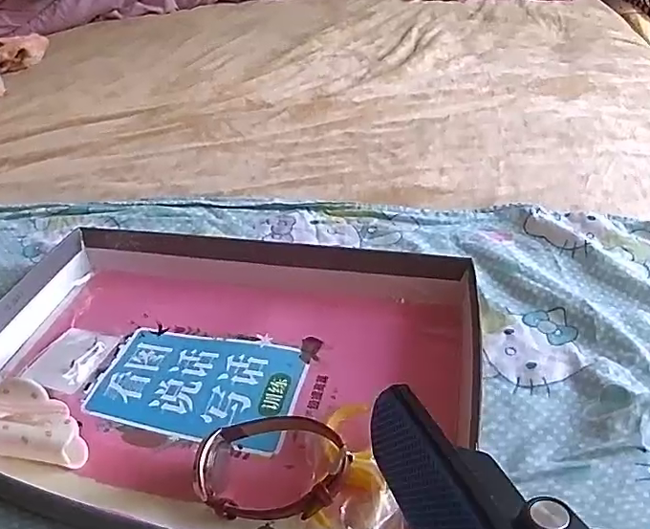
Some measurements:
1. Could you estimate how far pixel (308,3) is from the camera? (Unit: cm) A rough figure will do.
134 centimeters.
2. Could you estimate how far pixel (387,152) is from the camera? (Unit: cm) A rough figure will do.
62 centimeters.
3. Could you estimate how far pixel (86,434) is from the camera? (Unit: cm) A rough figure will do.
31 centimeters.
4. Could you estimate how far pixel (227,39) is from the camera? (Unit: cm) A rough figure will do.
108 centimeters.
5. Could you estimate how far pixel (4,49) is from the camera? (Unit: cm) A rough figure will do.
104 centimeters.
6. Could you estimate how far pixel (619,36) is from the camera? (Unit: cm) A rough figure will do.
101 centimeters.
